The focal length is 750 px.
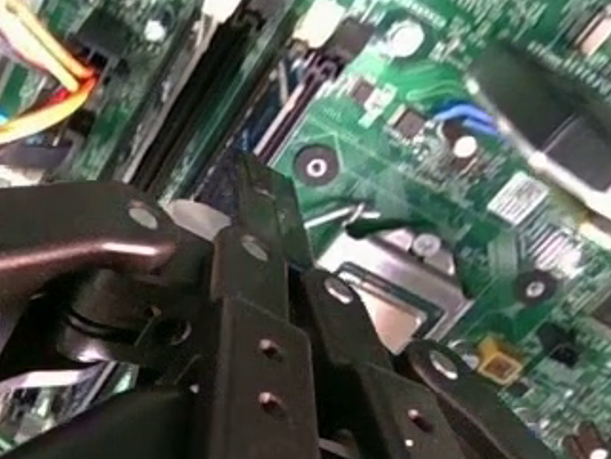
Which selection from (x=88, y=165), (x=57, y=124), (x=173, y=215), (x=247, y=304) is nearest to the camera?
(x=247, y=304)

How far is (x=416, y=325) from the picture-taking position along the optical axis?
22.4cm

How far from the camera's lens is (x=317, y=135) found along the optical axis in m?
0.198

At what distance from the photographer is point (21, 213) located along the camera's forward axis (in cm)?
10.0

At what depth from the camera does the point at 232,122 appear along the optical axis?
0.618 ft

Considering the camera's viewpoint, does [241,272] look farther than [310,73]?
No

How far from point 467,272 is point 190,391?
0.476 ft

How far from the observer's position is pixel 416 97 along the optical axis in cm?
19.4

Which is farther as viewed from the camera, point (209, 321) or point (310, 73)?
point (310, 73)

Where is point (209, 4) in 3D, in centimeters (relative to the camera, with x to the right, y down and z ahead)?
(-2.0, -4.7, 15.7)

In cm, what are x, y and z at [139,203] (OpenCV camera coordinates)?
(-2.7, -0.4, 12.0)

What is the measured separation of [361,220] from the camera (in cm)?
21.0

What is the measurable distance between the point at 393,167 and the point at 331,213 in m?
0.020

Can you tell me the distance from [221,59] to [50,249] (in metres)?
0.090

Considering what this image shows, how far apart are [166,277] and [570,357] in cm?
15.3

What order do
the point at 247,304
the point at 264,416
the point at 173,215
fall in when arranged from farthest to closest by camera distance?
the point at 173,215 → the point at 247,304 → the point at 264,416

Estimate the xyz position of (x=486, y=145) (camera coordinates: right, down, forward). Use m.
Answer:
(0.046, -0.022, 0.203)

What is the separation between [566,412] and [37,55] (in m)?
0.198

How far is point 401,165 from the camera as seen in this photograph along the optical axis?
204 millimetres

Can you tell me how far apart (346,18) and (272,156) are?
0.043 meters

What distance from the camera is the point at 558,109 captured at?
0.132m

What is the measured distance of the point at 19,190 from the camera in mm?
104

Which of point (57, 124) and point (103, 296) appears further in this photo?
point (57, 124)
